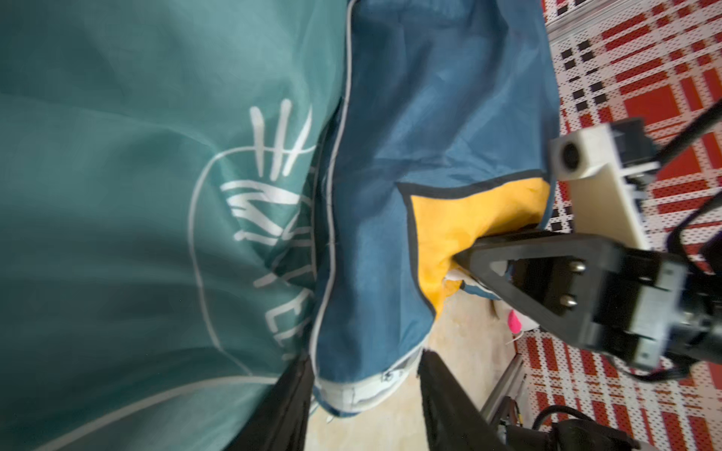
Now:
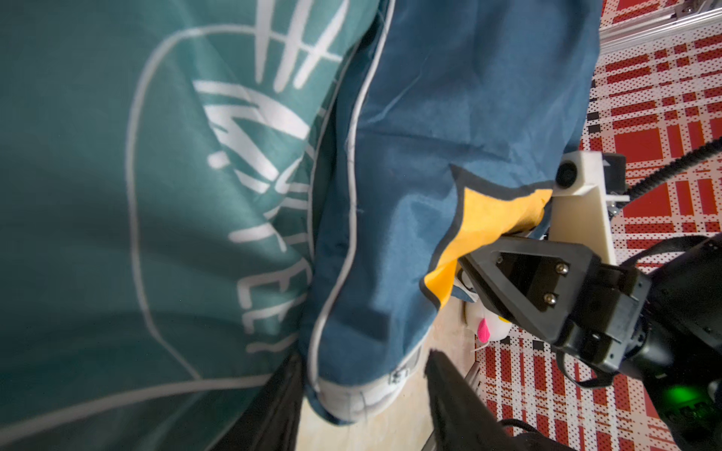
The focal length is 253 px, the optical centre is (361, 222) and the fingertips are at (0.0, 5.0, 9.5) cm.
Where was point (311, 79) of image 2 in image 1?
[293, 168]
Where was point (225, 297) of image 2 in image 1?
[260, 326]
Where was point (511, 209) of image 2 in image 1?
[472, 205]
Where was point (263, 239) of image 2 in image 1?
[273, 282]
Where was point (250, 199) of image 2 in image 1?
[262, 254]
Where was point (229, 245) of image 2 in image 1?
[254, 290]
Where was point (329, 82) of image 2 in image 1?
[307, 165]
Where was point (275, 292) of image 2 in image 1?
[292, 316]
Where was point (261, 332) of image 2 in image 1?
[288, 347]
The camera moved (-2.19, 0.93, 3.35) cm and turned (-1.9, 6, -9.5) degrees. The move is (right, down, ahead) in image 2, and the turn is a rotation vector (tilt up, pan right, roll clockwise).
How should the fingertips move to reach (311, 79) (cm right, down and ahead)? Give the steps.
Same point in image 1: (293, 168)
Lens distortion: small
Without the rotation = (293, 168) rotated by (1.9, -6, 9.5) degrees = (274, 144)
Disparity in y = 144 - 79 = 65 px
Pixels from centre = 144 - 222 = -78 px
Depth = (focal length × move down - pixels from centre × move ahead) / disparity = (253 × 0.93 - (-78) × 3.35) / 65 = (235.29 - (-261.3)) / 65 = 496.59 / 65 = 7.6 cm
Right of the camera ≈ -1.5 cm
Down from the camera ≈ -4.1 cm
From the fingertips = (right, down, depth) - fingertips = (-1.5, -4.1, 7.6) - (0.0, 5.0, 9.5) = (-1.5, -9.1, -1.9) cm
If I closed now, would that point be between the fingertips? no
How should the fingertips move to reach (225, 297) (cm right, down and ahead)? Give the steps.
Same point in image 1: (260, 326)
Lens distortion: small, but non-square pixels can throw off triangulation
Depth by eye ≈ 8.3 cm
Right of the camera ≈ -4.5 cm
Down from the camera ≈ 2.3 cm
From the fingertips = (right, down, depth) - fingertips = (-4.5, 2.3, 8.3) - (0.0, 5.0, 9.5) = (-4.5, -2.7, -1.2) cm
If I closed now, would that point be between the fingertips? no
